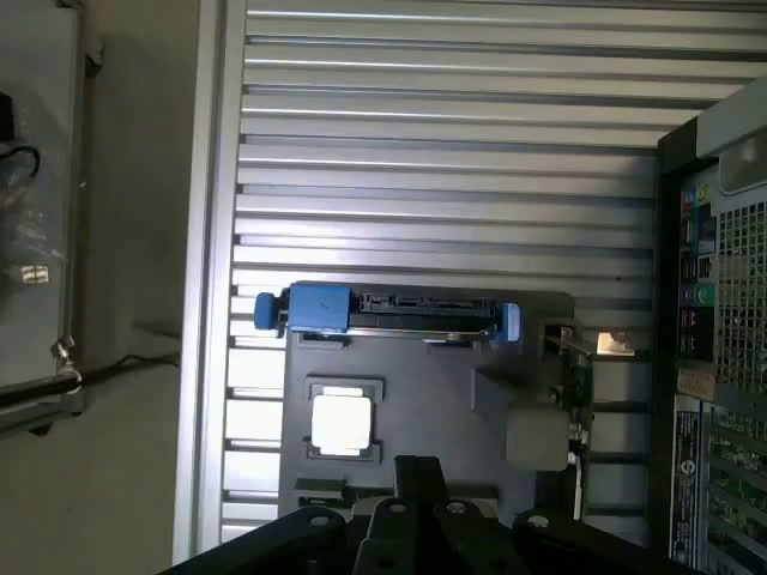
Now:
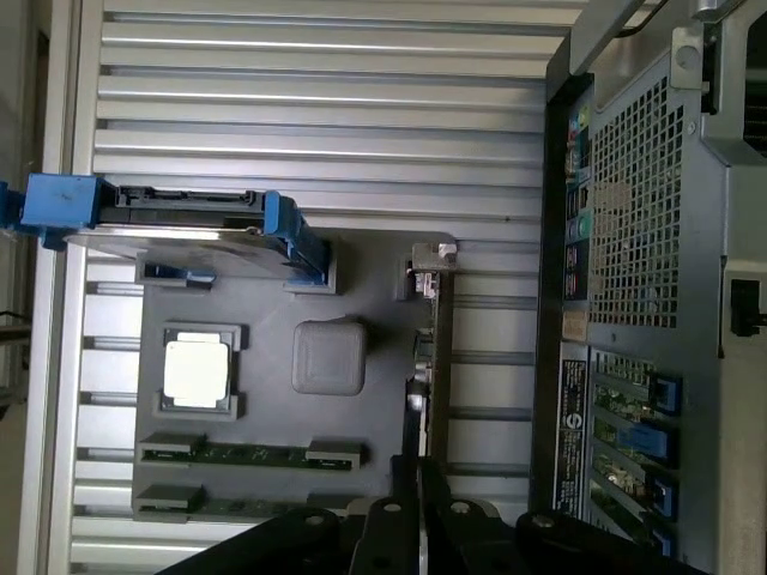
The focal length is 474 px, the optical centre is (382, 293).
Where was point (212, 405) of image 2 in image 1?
[356, 453]
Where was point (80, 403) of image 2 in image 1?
[225, 448]
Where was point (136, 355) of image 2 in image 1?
[277, 405]
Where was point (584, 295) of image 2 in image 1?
[708, 357]
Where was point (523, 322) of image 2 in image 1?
[635, 374]
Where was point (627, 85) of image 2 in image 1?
[764, 180]
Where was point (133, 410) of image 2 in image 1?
[276, 456]
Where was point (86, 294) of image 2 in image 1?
[229, 348]
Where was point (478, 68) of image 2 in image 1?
[591, 139]
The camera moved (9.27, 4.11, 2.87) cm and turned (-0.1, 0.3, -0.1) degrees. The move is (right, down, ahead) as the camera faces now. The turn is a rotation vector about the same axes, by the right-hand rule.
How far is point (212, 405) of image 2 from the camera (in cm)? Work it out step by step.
Match in image 1: (356, 453)
Lens distortion: small
Corrected for the turn = (356, 453) rotated by (0.1, -0.3, 0.1) degrees = (353, 452)
Disparity in x = 353 - 212 = 141 px
Pixels from centre = 353 - 382 = -29 px
Depth = (focal length * move right - pixels from centre * move ahead) / disparity = (474 * 9.27 - (-29) * 2.87) / 141 = (4393.98 - (-83.23)) / 141 = 4477.21 / 141 = 31.8 cm
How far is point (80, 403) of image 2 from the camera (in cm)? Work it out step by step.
Match in image 1: (225, 448)
Lens distortion: small
Corrected for the turn = (225, 448) rotated by (0.1, -0.3, 0.1) degrees = (222, 447)
Disparity in x = 222 - 80 = 142 px
Pixels from centre = 222 - 382 = -160 px
Depth = (focal length * move right - pixels from centre * move ahead) / disparity = (474 * 9.27 - (-160) * 2.87) / 142 = (4393.98 - (-459.2)) / 142 = 4853.18 / 142 = 34.2 cm
